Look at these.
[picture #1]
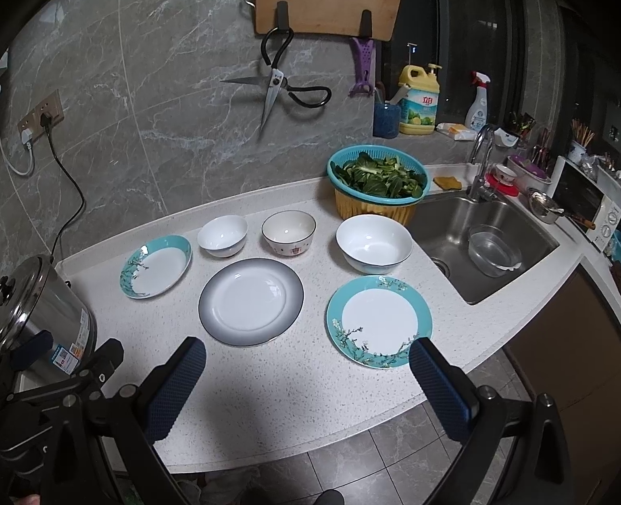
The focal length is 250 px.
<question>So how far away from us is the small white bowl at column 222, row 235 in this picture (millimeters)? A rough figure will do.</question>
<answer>577 millimeters</answer>
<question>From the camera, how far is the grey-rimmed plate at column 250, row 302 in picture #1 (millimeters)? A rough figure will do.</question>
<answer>459 millimeters</answer>
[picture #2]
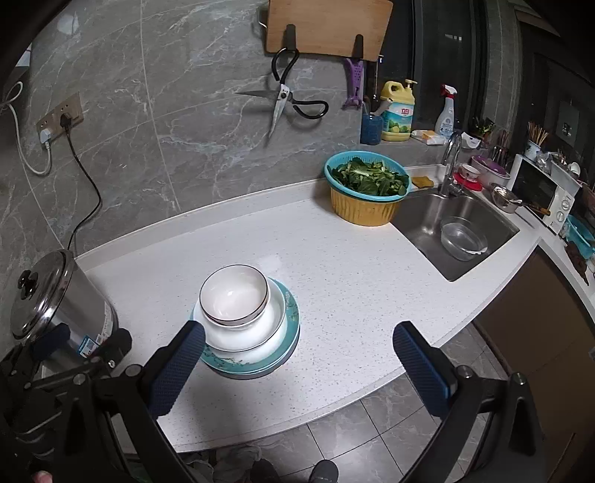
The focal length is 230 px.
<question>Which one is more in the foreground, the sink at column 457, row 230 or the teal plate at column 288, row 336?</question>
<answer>the teal plate</answer>
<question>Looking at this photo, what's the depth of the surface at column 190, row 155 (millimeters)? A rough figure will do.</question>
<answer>515 millimeters</answer>
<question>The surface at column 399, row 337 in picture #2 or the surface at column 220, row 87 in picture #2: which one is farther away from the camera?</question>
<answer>the surface at column 220, row 87 in picture #2</answer>
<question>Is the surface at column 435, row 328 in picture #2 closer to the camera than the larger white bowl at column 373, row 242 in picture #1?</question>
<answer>yes</answer>
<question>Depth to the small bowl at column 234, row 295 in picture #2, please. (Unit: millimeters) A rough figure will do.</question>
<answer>397 millimeters</answer>
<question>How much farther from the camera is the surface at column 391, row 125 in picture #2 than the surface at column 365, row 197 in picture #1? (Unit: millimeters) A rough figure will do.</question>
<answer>187 millimeters</answer>
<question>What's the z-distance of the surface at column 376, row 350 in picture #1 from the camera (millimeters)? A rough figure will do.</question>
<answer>375 millimeters</answer>
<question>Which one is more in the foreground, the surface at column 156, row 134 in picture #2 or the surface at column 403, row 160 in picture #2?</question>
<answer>the surface at column 156, row 134 in picture #2</answer>
